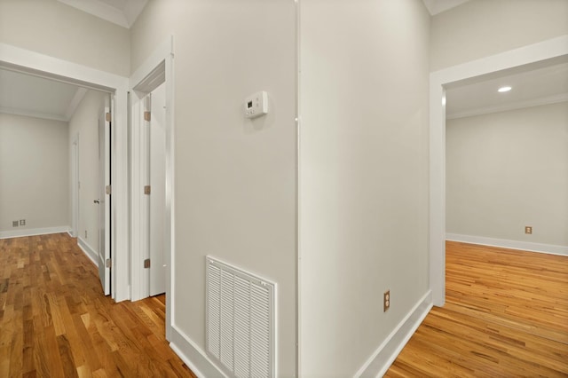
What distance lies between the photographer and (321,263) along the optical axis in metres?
1.07

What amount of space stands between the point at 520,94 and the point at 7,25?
5981 millimetres

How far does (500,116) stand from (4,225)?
31.3ft

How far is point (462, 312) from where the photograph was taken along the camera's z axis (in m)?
2.15

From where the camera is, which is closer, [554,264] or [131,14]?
[131,14]

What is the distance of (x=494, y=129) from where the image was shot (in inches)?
177

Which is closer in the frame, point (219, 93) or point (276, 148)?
point (276, 148)

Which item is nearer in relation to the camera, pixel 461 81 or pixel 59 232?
pixel 461 81

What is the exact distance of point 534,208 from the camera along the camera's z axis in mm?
4145

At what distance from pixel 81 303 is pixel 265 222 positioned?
2344 mm

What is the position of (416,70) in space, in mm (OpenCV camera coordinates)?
(1056, -943, 2010)

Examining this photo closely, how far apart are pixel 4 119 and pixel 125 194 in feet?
16.6

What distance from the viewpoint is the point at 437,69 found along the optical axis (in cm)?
224

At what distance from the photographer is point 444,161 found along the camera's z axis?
7.41 ft

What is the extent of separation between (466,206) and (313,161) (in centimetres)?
511

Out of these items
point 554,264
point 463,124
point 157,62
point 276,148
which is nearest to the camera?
point 276,148

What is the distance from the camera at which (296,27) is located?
3.14 feet

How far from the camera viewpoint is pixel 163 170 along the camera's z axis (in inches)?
98.7

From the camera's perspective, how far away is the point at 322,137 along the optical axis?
1067mm

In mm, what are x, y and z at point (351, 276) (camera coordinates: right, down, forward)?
(338, 435, 1258)

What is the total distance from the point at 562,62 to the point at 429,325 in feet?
7.06

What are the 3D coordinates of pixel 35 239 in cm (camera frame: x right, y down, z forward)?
(-486, 98, 495)

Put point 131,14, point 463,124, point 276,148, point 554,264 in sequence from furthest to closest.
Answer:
point 463,124
point 554,264
point 131,14
point 276,148
